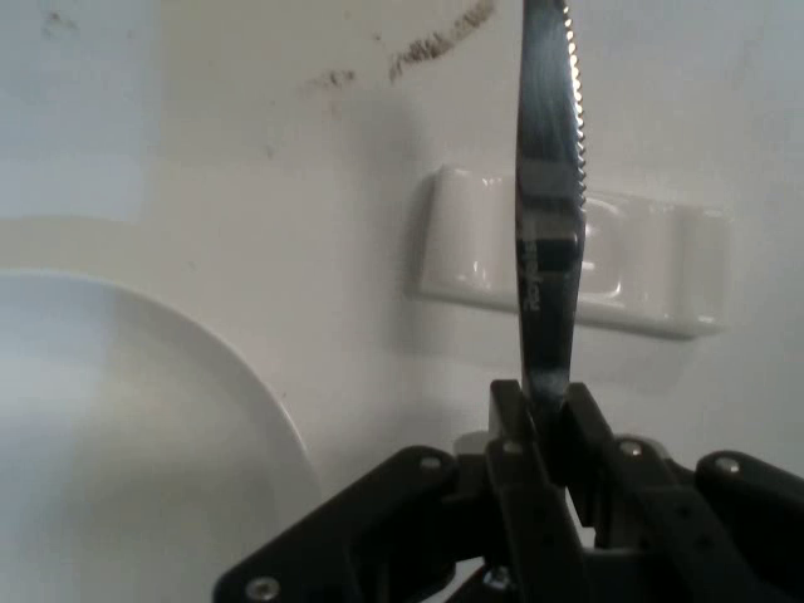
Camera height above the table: 25.9 centimeters
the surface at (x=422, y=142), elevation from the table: 0.0 centimeters
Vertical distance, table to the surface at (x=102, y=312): 2.0 centimeters
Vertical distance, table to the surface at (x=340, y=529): 14.0 centimeters
